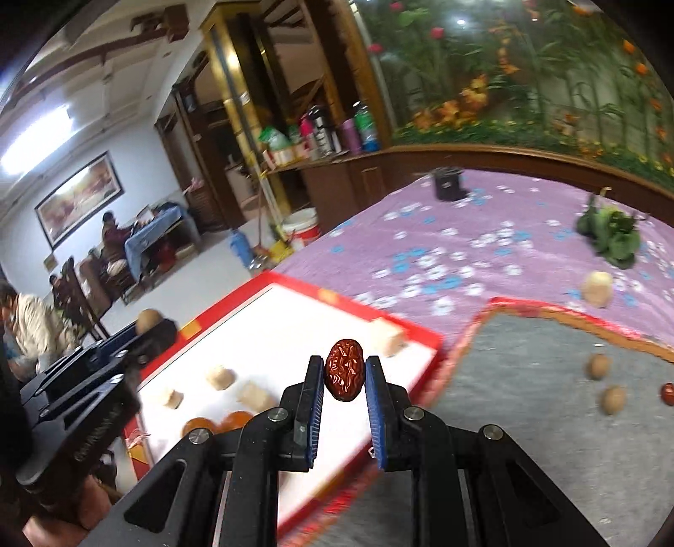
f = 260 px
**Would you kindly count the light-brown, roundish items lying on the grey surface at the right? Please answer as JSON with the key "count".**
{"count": 2}

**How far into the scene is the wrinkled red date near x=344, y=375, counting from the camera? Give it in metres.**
0.11 metres.

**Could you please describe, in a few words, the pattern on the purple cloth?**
White and blue flowers

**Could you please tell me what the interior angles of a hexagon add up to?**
The interior angles of a hexagon add up to 720 degrees.

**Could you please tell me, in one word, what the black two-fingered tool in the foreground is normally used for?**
Gripping

